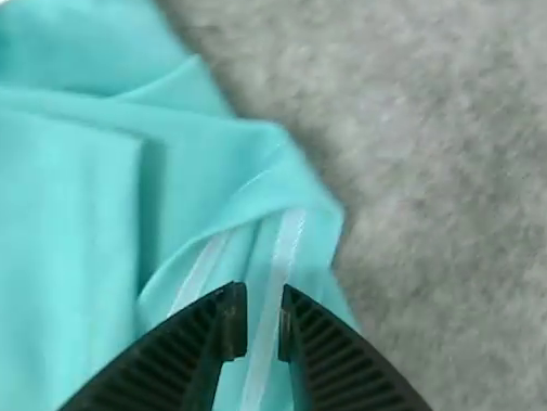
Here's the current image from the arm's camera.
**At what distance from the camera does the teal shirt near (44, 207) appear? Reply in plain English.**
I'd say 0.131 metres.

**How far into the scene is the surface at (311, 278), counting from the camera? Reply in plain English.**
Estimated at 0.139 metres.

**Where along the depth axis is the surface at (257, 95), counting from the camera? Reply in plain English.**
Approximately 0.140 metres.

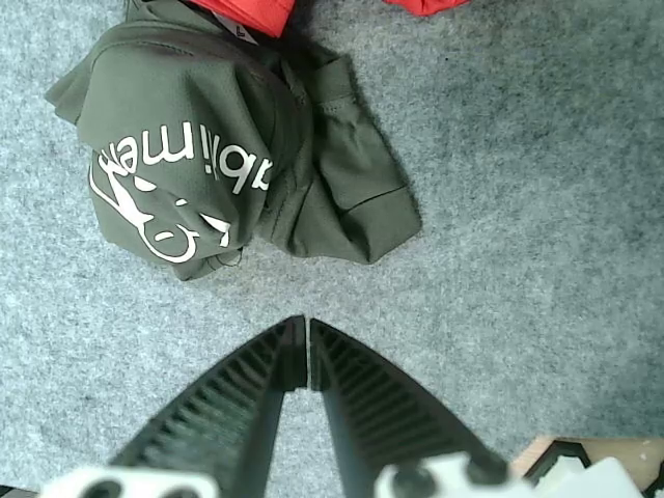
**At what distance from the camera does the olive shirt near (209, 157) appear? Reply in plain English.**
I'd say 0.165 metres.

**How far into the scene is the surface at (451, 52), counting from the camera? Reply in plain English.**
Estimated at 0.221 metres.

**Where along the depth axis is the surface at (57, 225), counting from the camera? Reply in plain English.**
Approximately 0.284 metres.

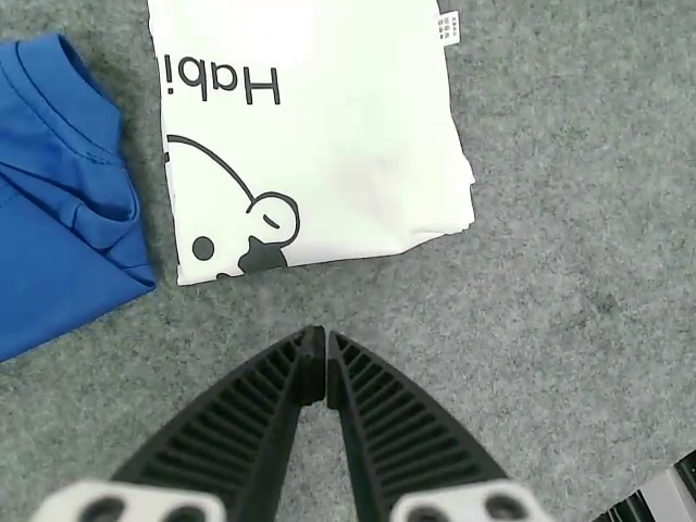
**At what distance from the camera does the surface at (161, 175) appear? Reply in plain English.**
I'd say 0.240 metres.

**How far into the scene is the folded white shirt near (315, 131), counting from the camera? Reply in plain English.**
Estimated at 0.244 metres.

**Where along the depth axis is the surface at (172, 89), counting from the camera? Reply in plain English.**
Approximately 0.221 metres.

